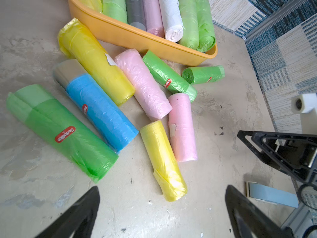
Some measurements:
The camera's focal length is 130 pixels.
Distance, the green roll at 61,131 to the box at 140,40?
A: 16.6 inches
B: 3.6 inches
C: 7.8 inches
Answer: C
Between the box at 140,40 and the green roll at 61,131, what's closest to the camera?
A: the box
B: the green roll
Answer: B
What depth would a depth sensor at the camera report for the spot at 314,212?
A: 42.7 inches
B: 19.8 inches
Answer: B
The spot at 227,56 closer than 30 inches to the lens?
A: No
B: Yes
Answer: B
In this picture, how far from the camera is the spot at 148,101?
A: 32.1 inches
B: 57.9 inches
C: 17.8 inches
D: 9.9 inches
Answer: D
How distant is the spot at 314,212 from the spot at 193,63?
A: 6.8 inches
B: 3.4 inches
C: 13.9 inches
D: 28.2 inches
Answer: D
Can you measure the spot at 235,191 to the spot at 148,101?
A: 7.7 inches
B: 16.5 inches
Answer: A
Let me check the distance from the spot at 227,56 to the spot at 198,8.
A: 68.3 inches
B: 10.0 inches
C: 36.0 inches
D: 19.0 inches
Answer: B
